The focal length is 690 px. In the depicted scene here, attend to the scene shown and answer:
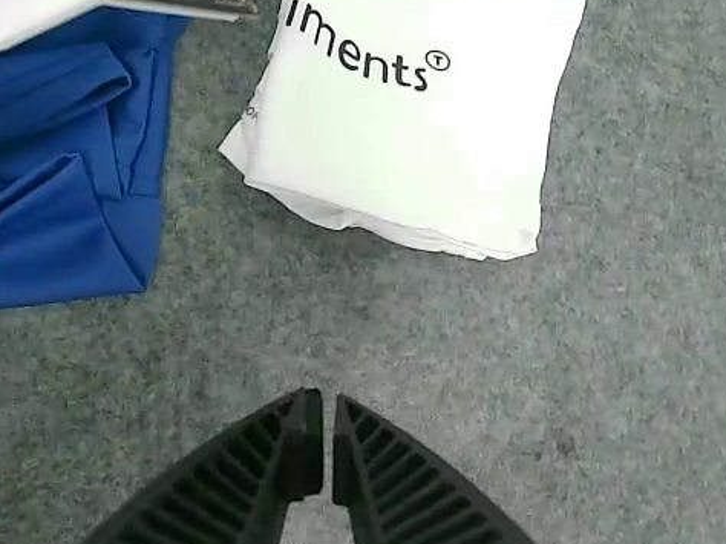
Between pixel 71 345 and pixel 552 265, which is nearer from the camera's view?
pixel 71 345

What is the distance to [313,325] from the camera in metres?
0.30

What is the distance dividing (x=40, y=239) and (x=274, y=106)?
0.10 metres

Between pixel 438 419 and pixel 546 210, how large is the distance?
0.419ft

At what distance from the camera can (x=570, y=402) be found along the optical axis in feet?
1.20

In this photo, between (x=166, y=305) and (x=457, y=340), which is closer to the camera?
(x=166, y=305)

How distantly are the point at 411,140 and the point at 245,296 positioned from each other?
9.8 centimetres

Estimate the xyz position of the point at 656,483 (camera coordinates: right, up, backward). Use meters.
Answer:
(0.167, -0.120, -0.388)

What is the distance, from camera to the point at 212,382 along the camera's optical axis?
0.907 ft

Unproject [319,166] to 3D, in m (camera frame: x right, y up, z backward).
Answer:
(-0.018, 0.043, -0.280)

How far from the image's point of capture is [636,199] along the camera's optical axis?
403 millimetres

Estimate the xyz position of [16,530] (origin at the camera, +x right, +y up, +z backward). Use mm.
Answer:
(-120, -90, -238)

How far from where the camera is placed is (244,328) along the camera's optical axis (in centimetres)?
28.5

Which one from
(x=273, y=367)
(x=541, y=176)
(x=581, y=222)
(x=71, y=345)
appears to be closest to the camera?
(x=71, y=345)

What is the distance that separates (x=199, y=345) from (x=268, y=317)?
0.102ft

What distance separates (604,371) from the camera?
0.38 meters

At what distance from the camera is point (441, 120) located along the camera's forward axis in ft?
1.03

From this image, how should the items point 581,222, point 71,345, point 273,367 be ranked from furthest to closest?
point 581,222
point 273,367
point 71,345

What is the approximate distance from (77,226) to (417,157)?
5.54 inches

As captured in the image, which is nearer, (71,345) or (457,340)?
(71,345)

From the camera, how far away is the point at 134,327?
26.5cm

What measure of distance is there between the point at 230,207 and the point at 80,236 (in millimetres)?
61

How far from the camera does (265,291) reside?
291 mm
